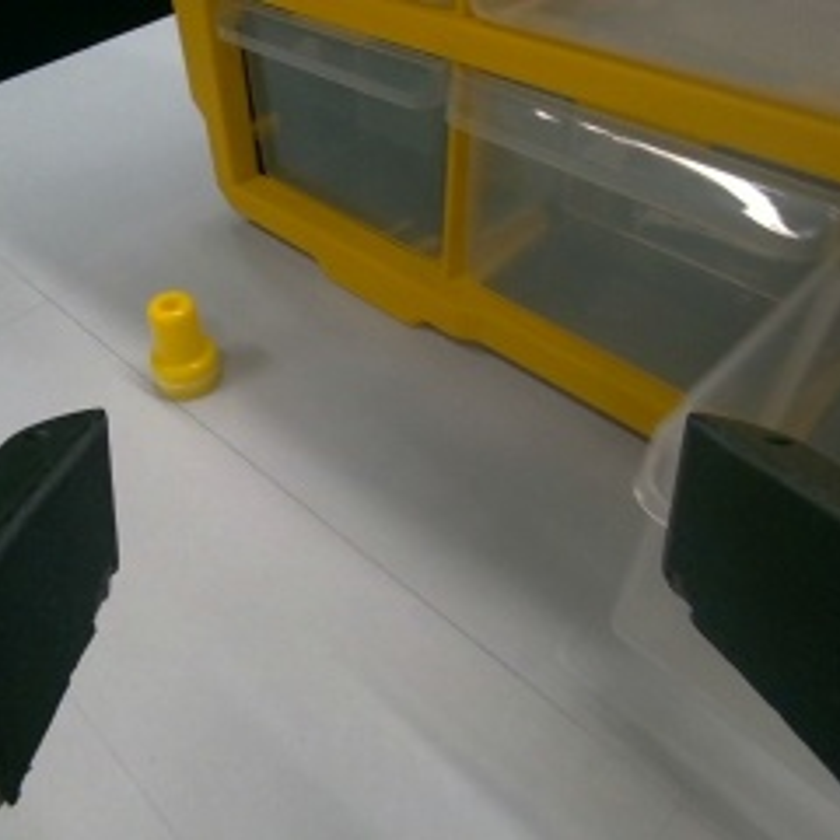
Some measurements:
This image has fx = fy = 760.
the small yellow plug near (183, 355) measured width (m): 0.023
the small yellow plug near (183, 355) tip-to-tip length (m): 0.039
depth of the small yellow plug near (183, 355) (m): 0.282
